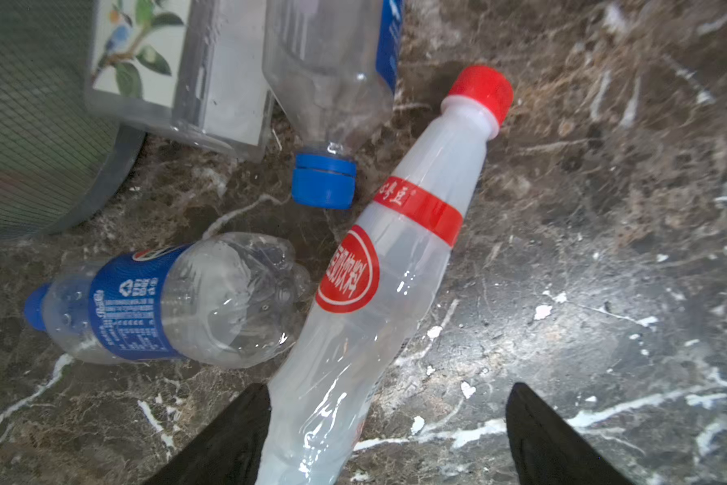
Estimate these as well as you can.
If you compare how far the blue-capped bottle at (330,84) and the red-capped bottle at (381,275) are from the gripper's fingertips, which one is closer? red-capped bottle
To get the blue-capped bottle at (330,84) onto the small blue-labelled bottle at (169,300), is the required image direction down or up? down
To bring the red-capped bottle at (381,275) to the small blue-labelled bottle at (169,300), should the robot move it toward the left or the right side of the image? left
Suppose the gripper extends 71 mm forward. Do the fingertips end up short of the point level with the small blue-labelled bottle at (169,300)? no
